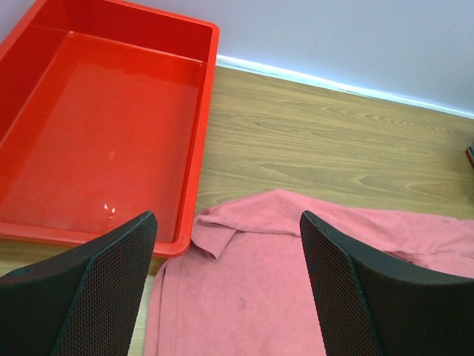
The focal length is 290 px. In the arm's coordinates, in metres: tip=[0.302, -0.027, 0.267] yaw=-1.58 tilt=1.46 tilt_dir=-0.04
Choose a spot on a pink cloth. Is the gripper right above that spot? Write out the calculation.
Pink cloth: pixel (235, 297)
Where the gripper would land: (186, 306)
Error right in the image ≈ 0.062 m
Error up in the image ≈ 0.015 m
Image right, in the arm's axes = (cos(yaw), sin(yaw)) = (cos(-1.58), sin(-1.58)) = (-0.009, -1.000)
Image up, in the arm's axes = (-sin(yaw), cos(yaw)) = (1.000, -0.009)
Move = error right × image right + error up × image up = 0.062 × (-0.009, -1.000) + 0.015 × (1.000, -0.009) = (0.014, -0.062) m
Goal = tip + move = (0.302, -0.027) + (0.014, -0.062) = (0.316, -0.089) m
Distance to move = √(0.014² + (-0.062)²) = 0.064 m
Lined up (within 0.02 m)? 0.064 ≥ 0.02, so no
